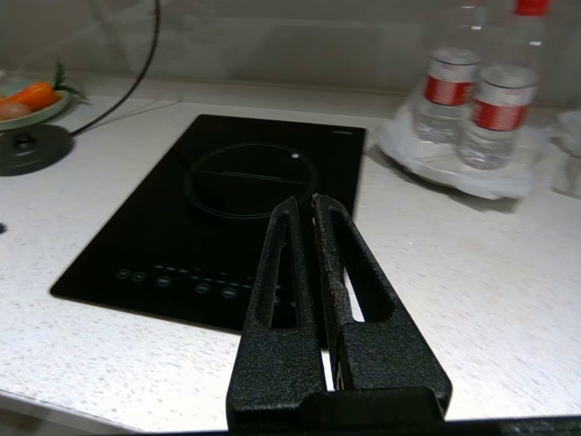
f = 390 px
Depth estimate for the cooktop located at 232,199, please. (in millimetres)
532 mm.
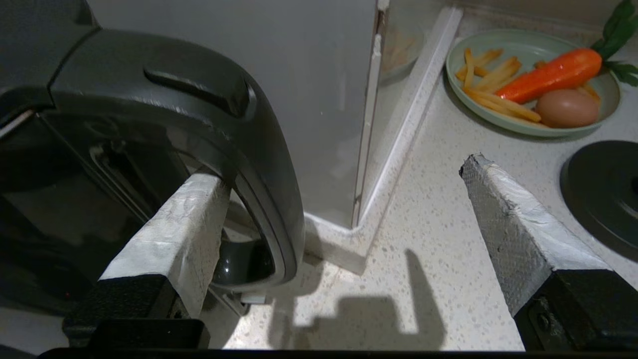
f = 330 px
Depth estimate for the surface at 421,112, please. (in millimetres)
342 mm.
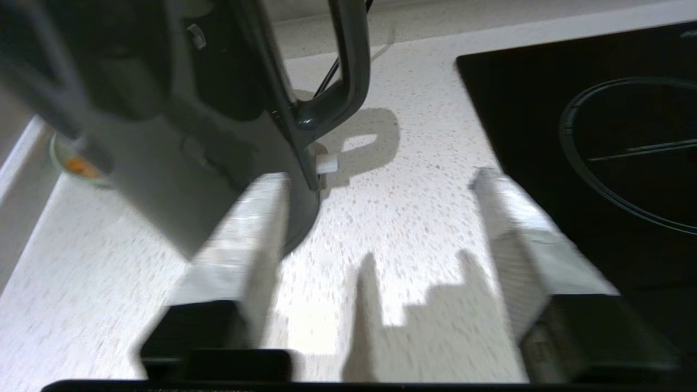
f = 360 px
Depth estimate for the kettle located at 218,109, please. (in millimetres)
185 mm.
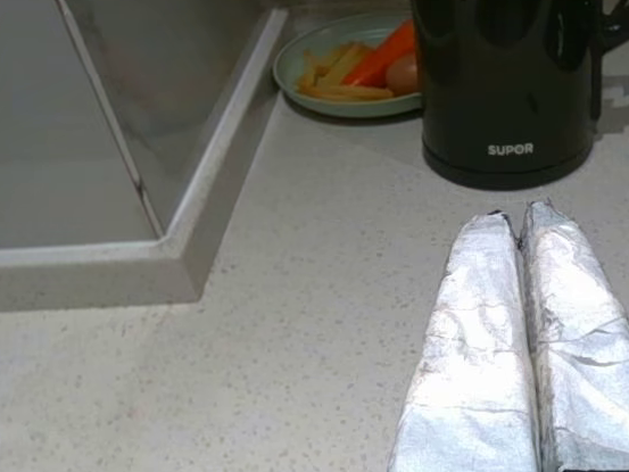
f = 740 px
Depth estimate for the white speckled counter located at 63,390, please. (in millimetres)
481 mm.
